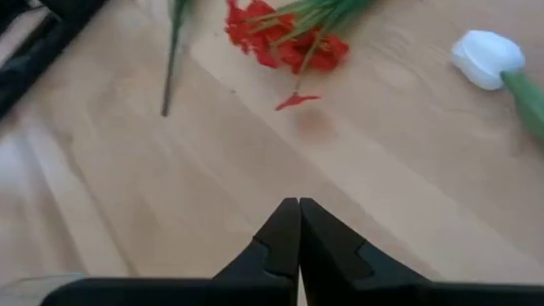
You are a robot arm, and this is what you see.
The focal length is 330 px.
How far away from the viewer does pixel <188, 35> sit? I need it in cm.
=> ~38.7 cm
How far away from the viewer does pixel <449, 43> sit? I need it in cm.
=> ~26.5 cm
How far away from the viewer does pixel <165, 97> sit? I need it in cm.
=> ~36.8 cm
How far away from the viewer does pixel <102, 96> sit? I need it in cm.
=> ~41.2 cm
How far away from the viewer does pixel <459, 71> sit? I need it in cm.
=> ~25.6 cm
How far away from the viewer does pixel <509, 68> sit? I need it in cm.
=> ~21.8 cm
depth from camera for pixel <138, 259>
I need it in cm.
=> ~31.0 cm
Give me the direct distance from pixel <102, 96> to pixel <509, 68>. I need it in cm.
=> ~42.6 cm
